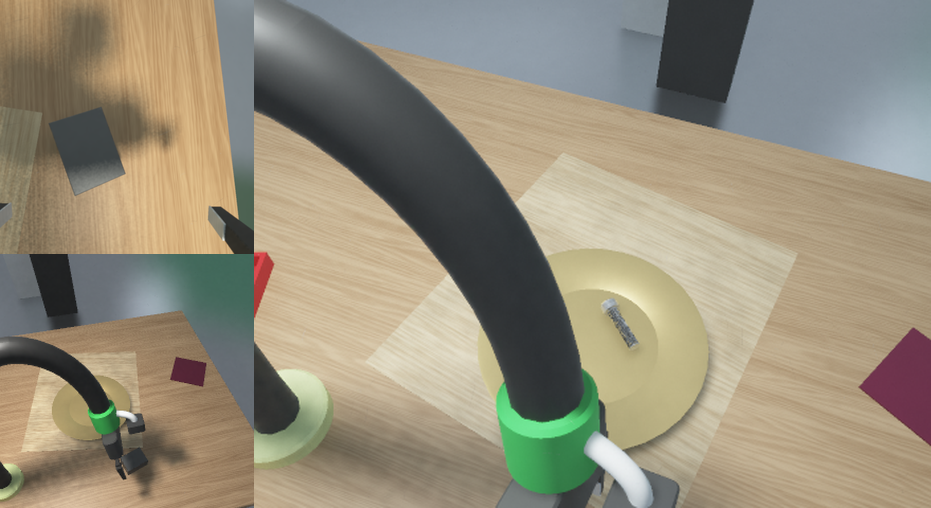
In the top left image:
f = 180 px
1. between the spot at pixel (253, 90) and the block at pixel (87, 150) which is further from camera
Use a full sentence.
Comparing how far the spot at pixel (253, 90) and the block at pixel (87, 150) are from the camera, the farther is the spot at pixel (253, 90).
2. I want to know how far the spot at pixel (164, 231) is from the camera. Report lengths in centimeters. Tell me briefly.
The depth of the spot at pixel (164, 231) is 18.0 centimeters.
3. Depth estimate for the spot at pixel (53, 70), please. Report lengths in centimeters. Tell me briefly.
The spot at pixel (53, 70) sits 16.8 centimeters from the camera.
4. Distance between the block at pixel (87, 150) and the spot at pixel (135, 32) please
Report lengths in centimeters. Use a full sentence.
The distance separating the block at pixel (87, 150) and the spot at pixel (135, 32) is roughly 13.6 centimeters.
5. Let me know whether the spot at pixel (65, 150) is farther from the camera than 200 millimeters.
no
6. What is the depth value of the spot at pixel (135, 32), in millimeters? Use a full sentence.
The z-distance from the camera to the spot at pixel (135, 32) is 192 millimeters.
